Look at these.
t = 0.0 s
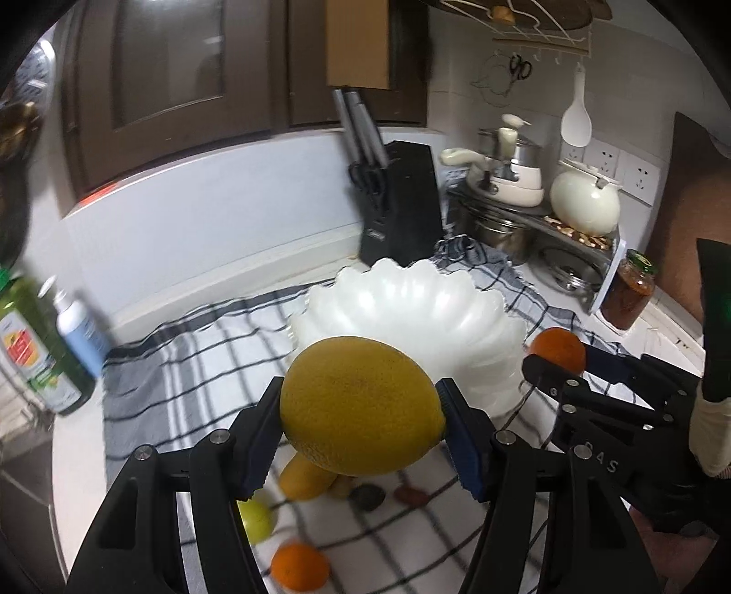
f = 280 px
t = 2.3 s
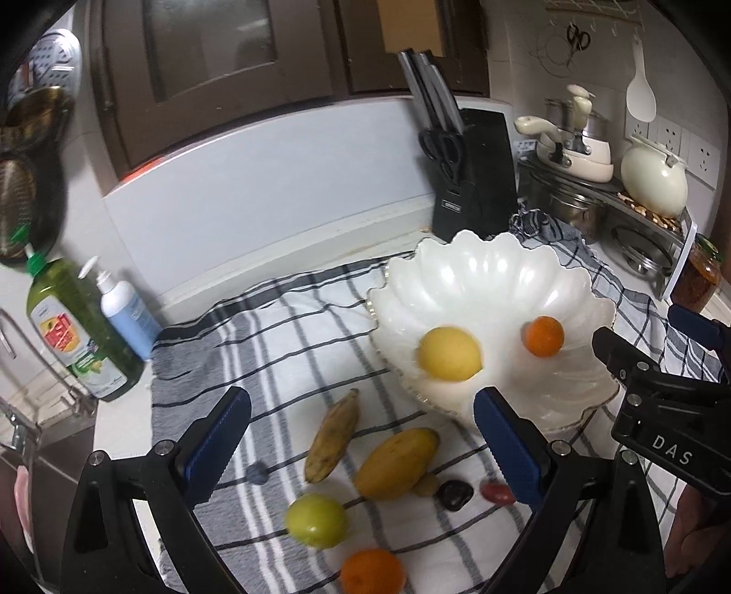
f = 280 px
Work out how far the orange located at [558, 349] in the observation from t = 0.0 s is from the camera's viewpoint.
5.9 in
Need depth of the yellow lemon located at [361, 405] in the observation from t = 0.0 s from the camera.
3.4 in
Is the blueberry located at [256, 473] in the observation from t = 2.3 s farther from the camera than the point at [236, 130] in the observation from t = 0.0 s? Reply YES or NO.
NO
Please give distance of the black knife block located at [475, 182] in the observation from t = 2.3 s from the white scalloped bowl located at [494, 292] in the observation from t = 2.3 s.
6.7 in
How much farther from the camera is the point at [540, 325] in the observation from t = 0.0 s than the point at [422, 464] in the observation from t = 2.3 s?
8.1 in
